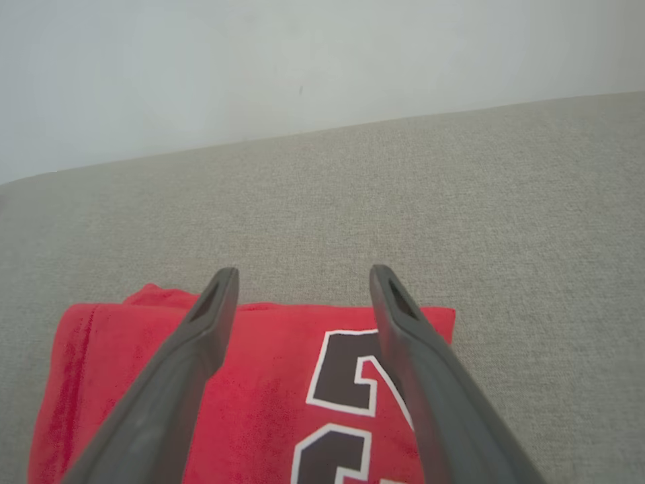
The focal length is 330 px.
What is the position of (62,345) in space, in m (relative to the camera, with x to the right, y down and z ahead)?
(-0.146, 0.058, 0.173)

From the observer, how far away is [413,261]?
22.4 cm

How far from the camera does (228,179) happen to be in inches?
13.51

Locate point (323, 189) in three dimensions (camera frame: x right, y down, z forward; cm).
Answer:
(0.1, -4.7, 29.9)

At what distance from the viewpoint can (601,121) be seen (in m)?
0.316

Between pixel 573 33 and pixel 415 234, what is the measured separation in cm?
42.4

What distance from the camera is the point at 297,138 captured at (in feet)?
1.299

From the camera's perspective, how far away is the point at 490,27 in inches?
17.62

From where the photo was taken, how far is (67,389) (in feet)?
0.538

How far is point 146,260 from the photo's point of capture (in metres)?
0.270

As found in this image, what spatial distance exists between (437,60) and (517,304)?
0.413 meters

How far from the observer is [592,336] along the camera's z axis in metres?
0.172

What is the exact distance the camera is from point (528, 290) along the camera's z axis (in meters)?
0.196

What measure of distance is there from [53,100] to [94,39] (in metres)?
0.151

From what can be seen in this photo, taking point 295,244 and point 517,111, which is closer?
point 295,244

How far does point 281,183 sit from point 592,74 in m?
0.480

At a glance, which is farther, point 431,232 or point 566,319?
point 431,232

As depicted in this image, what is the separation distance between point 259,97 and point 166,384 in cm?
54.0

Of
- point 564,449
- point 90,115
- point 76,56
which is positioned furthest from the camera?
point 90,115

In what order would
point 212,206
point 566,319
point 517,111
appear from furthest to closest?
point 517,111 → point 212,206 → point 566,319

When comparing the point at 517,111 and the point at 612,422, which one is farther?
the point at 517,111

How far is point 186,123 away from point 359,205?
0.433 m

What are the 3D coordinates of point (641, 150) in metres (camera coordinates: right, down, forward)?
(0.265, -0.077, 0.273)
